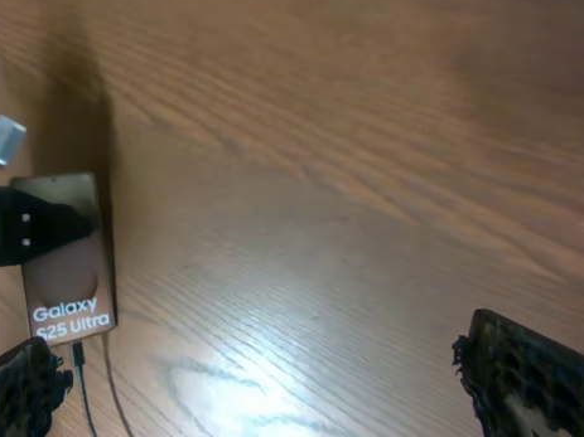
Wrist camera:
Horizontal alignment with the phone requires moving which way, left or right? Left
the depth at the phone? 39.1 cm
